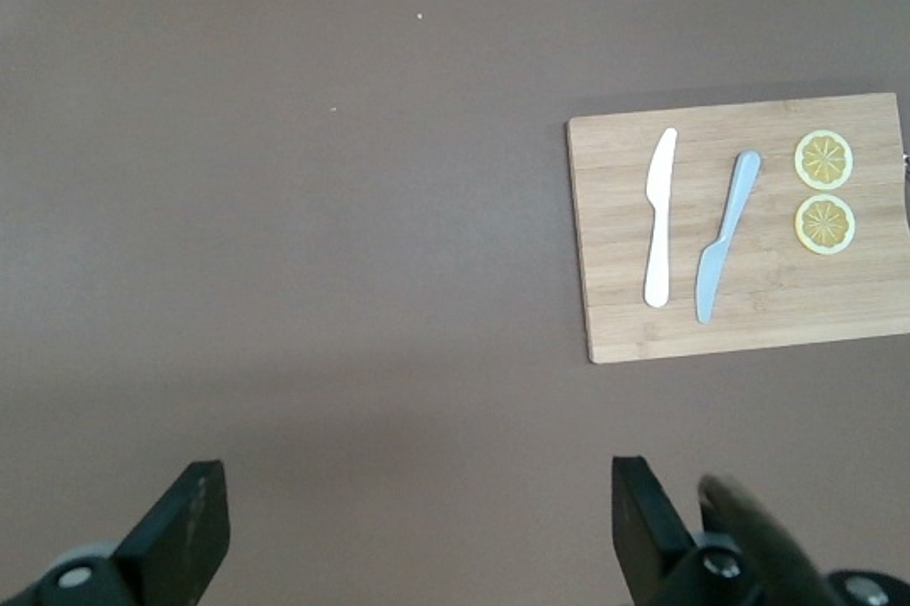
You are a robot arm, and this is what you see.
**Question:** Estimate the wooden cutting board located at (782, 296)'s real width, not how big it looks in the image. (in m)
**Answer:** My estimate is 0.327m.

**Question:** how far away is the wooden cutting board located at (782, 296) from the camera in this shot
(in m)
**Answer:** Maybe 0.631m.

